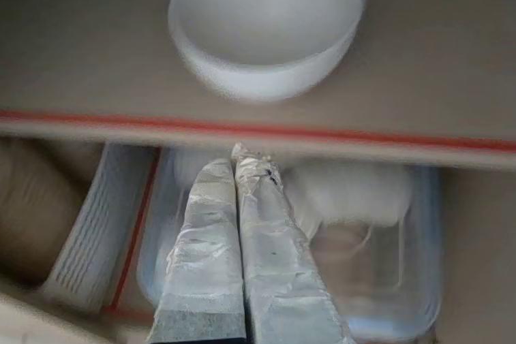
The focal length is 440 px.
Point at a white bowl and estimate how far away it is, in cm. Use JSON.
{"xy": [267, 3], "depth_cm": 32.8}
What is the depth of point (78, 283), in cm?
57.5
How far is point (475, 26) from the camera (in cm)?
32.0
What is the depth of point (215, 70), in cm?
27.0
